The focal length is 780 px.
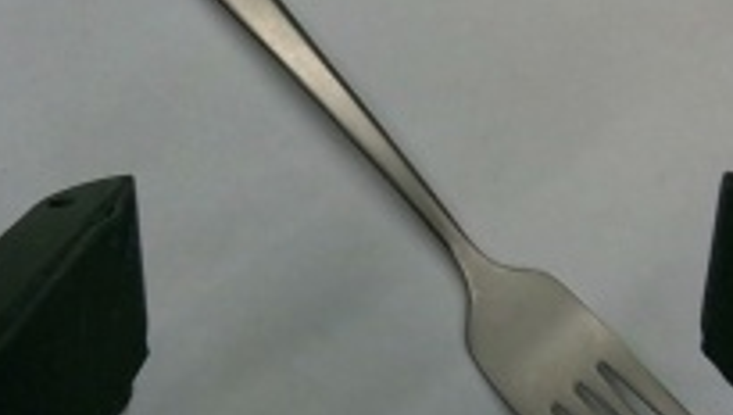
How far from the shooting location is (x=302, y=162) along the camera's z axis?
148 mm

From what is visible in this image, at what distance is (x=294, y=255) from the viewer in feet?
0.48

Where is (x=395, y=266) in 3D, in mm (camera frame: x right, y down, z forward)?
(5, 11, 149)

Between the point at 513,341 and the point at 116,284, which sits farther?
the point at 513,341

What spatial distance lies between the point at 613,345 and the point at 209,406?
0.253 ft

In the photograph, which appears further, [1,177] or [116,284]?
[1,177]

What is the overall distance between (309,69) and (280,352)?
0.05 metres

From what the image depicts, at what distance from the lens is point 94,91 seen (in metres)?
0.15

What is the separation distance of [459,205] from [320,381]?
0.04m

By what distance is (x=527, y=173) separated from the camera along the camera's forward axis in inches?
5.99

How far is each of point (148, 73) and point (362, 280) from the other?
0.06 meters

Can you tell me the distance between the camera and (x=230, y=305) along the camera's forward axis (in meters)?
0.15

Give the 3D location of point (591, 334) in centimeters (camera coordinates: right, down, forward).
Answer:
(4.3, 2.4, 15.0)

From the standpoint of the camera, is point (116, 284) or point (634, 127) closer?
point (116, 284)

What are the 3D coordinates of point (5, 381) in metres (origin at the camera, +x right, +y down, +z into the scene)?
(-0.030, 0.014, 0.066)

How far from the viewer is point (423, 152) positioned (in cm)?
15.1

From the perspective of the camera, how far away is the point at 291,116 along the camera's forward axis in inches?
5.85

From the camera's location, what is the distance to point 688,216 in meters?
0.15

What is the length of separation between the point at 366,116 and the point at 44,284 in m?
0.08

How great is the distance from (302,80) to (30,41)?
5.2 cm

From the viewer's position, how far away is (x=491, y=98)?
0.501ft
